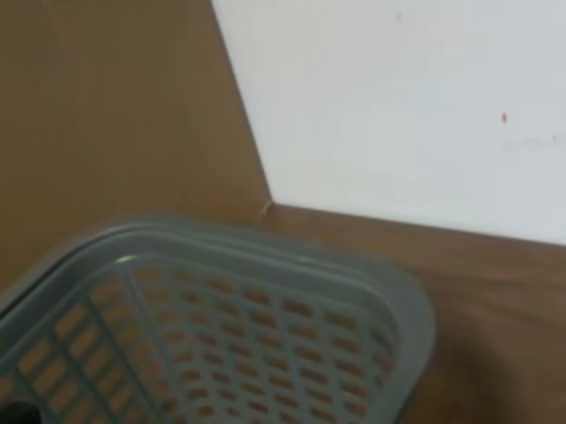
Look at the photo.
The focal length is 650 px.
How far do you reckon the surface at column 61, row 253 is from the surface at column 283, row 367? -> roughly 7.5 inches
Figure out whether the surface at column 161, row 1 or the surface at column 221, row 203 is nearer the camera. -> the surface at column 161, row 1
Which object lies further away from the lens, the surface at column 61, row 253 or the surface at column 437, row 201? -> the surface at column 437, row 201
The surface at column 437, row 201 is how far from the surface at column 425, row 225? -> roughly 1.8 inches
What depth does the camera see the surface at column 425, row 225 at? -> roughly 33.1 inches
